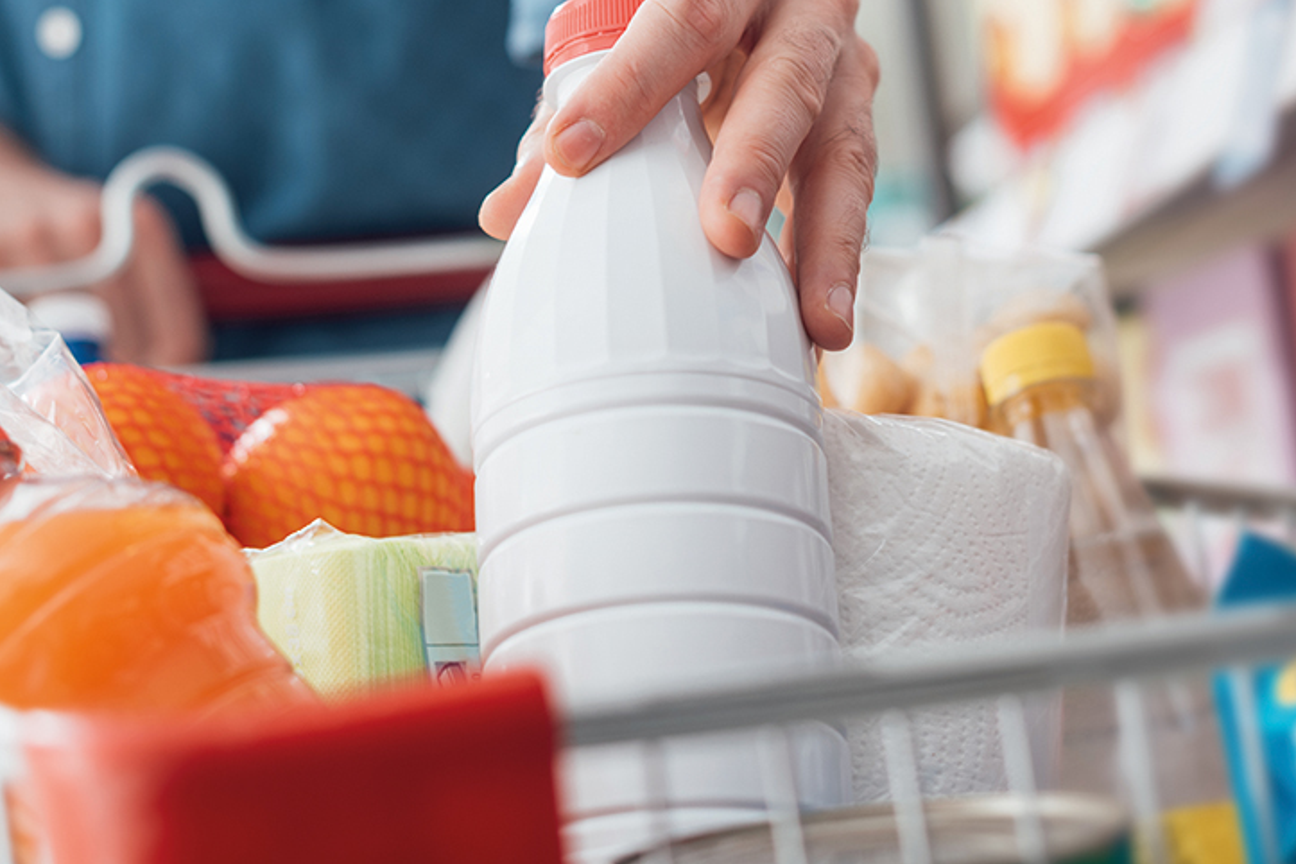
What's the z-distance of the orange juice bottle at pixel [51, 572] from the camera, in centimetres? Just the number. 75.6
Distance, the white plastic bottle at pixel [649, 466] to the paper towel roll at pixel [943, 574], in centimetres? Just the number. 11.0
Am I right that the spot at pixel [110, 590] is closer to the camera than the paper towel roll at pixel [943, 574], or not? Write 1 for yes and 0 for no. 1
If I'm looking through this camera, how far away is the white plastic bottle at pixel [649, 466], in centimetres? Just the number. 82.5
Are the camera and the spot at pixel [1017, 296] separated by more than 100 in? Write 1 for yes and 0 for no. 0
